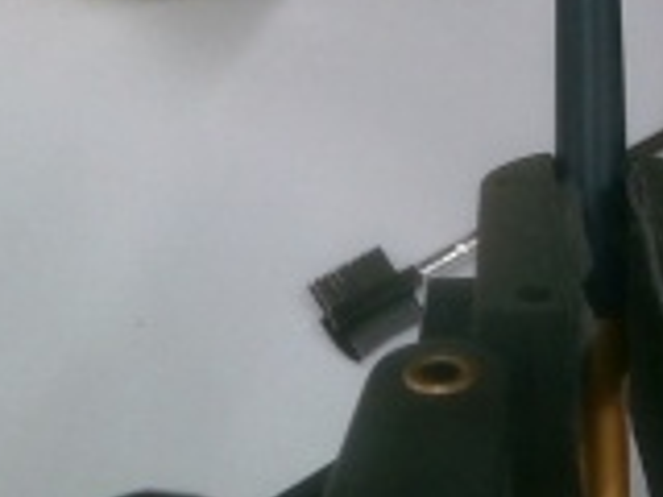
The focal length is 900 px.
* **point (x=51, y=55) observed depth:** 30.3 cm
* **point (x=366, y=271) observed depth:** 24.8 cm
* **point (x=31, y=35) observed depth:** 30.9 cm
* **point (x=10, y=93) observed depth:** 29.4 cm
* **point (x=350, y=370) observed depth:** 23.6 cm
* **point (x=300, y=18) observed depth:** 31.2 cm
